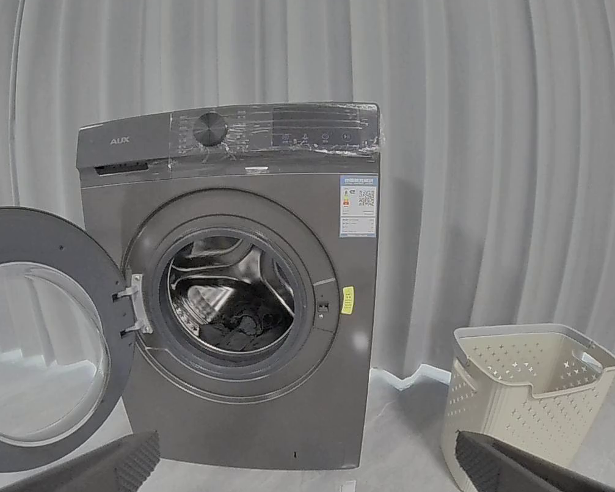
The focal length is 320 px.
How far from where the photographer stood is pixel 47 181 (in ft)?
3.210

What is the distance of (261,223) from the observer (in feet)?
1.887

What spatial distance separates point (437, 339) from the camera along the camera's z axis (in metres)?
1.098

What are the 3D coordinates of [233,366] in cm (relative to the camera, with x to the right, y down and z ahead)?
(-15.9, 25.7, 64.3)

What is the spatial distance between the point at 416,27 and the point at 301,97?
422 millimetres

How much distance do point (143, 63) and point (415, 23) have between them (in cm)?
90.0

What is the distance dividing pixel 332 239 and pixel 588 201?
1052mm

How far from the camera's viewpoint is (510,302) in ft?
3.337

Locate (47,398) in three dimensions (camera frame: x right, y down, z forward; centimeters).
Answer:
(-96.0, 54.4, 87.8)

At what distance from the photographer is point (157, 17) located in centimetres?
89.2

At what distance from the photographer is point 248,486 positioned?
0.640m

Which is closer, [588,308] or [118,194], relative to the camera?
[118,194]

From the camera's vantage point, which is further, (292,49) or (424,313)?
(424,313)

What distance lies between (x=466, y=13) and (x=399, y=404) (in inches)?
51.18

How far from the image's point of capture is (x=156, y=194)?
0.558 m

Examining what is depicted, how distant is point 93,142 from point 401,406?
110.6cm

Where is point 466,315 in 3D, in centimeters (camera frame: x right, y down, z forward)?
(55.9, 23.3, 102.9)

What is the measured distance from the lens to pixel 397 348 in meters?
1.087

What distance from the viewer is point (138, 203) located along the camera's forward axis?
0.562 m

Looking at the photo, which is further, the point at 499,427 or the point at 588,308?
the point at 588,308

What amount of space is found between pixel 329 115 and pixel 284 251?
25.6 centimetres
